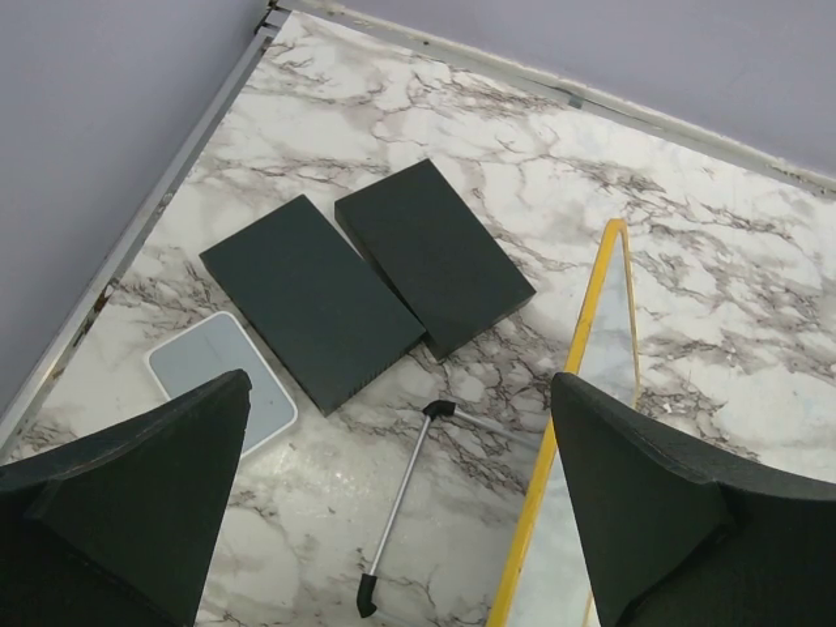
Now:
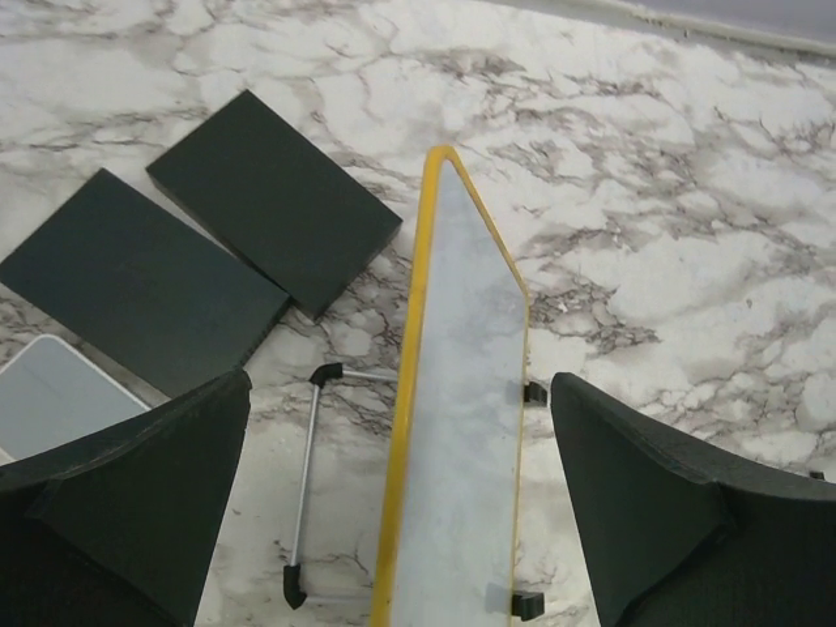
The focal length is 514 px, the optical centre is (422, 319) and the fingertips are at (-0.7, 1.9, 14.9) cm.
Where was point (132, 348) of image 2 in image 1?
[286, 339]
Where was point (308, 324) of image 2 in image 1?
[432, 362]
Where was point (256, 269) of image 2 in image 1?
[403, 301]
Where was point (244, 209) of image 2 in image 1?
[405, 251]
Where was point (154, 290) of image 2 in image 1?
[317, 298]
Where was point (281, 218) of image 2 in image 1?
[433, 266]
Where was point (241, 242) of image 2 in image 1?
[395, 276]
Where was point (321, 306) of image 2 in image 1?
[449, 348]
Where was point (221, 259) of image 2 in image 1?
[376, 286]
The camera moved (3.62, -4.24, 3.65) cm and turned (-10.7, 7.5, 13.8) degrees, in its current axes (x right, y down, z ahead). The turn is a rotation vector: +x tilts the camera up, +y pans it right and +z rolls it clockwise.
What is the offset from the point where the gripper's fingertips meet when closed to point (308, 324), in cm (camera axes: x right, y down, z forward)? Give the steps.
In image 1: (432, 362)
Lens distortion: small
Without the rotation = (432, 362) rotated by (10.7, -7.5, -13.8) degrees = (363, 271)
Disparity in x = 363 - 308 = 55 px
Pixels from centre = 363 - 422 = -59 px
Depth = (focal length * move right - pixels from centre * move ahead) / disparity = (514 * 3.62 - (-59) * 3.65) / 55 = (1860.68 - (-215.35)) / 55 = 2076.03 / 55 = 37.7 cm
Right of the camera = (x - centre x) * depth / focal length = (308 - 422) * 37.7 / 514 = -8.4 cm
Down from the camera = (y - centre y) * depth / focal length = (324 - 319) * 37.7 / 514 = 0.4 cm
From the fingertips = (right, down, depth) - fingertips = (-8.4, 0.4, 37.7) - (-0.7, 1.9, 14.9) = (-7.7, -1.5, 22.8) cm
Between the fingers? no
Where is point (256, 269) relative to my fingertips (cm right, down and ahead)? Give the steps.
In image 1: (403, 301)
Lens distortion: small
Without the rotation = (403, 301) rotated by (10.7, -7.5, -13.8) degrees = (318, 217)
Disparity in x = 318 - 256 = 62 px
Pixels from centre = 318 - 422 = -104 px
Depth = (focal length * move right - pixels from centre * move ahead) / disparity = (514 * 3.62 - (-104) * 3.65) / 62 = (1860.68 - (-379.6)) / 62 = 2240.28 / 62 = 36.1 cm
Right of the camera = (x - centre x) * depth / focal length = (256 - 422) * 36.1 / 514 = -11.7 cm
Down from the camera = (y - centre y) * depth / focal length = (269 - 319) * 36.1 / 514 = -3.5 cm
From the fingertips = (right, down, depth) - fingertips = (-11.7, -3.5, 36.1) - (-0.7, 1.9, 14.9) = (-11.0, -5.4, 21.2) cm
Between the fingers? no
